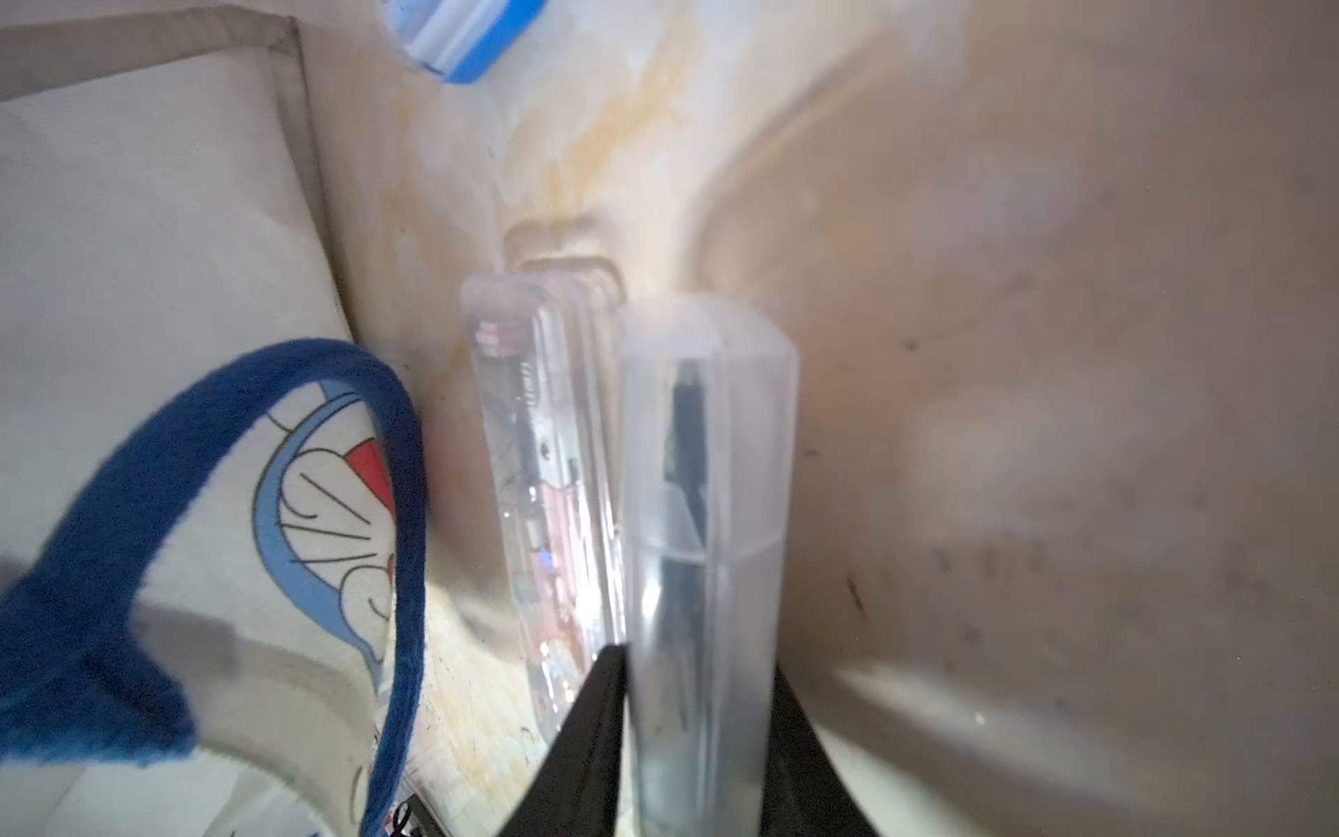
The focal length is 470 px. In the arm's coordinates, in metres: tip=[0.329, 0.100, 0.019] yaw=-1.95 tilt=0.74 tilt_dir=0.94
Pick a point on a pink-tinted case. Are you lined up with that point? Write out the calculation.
Pink-tinted case: pixel (542, 472)
Going straight down, the gripper lands at: (672, 681)
Error right in the image ≈ -0.049 m
Error up in the image ≈ 0.028 m
Image right, in the arm's axes = (cos(yaw), sin(yaw)) = (cos(-1.95), sin(-1.95)) = (-0.370, -0.929)
Image up, in the arm's axes = (-sin(yaw), cos(yaw)) = (0.929, -0.370)
Move = error right * image right + error up * image up = -0.049 * (-0.370, -0.929) + 0.028 * (0.929, -0.370) = (0.044, 0.035) m
New position = tip + move = (0.329, 0.100) + (0.044, 0.035) = (0.373, 0.135) m
Length of the move = sqrt(0.044^2 + 0.035^2) = 0.056 m
Lined up (within 0.02 m)? 0.056 >= 0.02, so no
